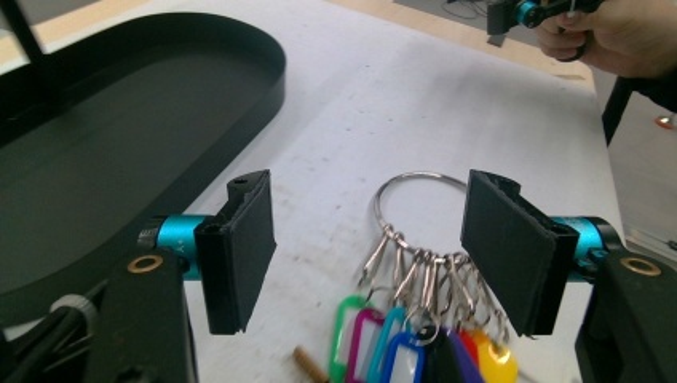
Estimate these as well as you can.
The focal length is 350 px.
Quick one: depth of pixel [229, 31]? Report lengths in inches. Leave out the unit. 12.9
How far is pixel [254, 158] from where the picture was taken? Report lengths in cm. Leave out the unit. 25.4
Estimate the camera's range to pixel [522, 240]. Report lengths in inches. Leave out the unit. 3.2
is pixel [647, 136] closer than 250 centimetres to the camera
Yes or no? Yes
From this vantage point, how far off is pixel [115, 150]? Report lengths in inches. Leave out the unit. 9.5
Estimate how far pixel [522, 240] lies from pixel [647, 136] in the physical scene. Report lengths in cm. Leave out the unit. 198.5
